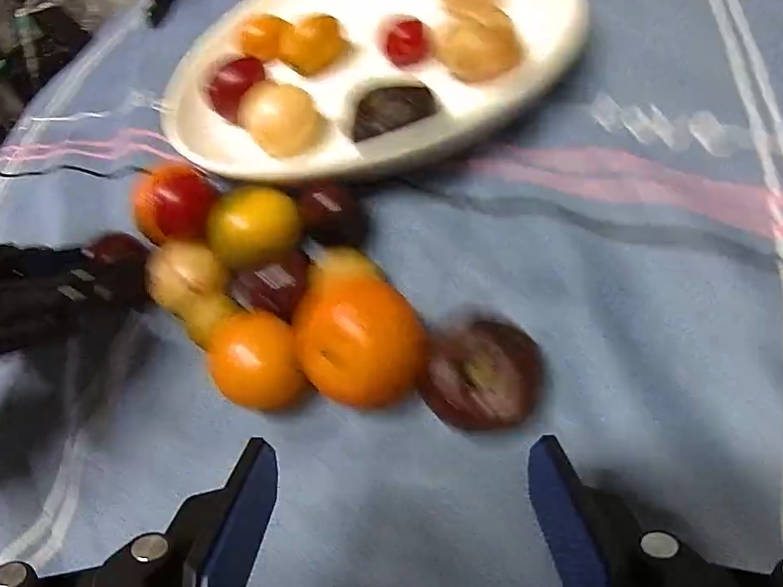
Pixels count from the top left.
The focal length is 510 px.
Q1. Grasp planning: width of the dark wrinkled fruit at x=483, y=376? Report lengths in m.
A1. 0.039 metres

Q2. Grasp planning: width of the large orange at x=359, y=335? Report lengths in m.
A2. 0.045 metres

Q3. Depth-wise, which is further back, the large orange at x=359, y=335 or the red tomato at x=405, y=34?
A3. the red tomato

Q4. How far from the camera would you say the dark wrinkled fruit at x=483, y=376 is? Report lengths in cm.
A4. 16.4 centimetres

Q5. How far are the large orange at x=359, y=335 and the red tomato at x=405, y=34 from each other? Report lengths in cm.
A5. 18.6 centimetres

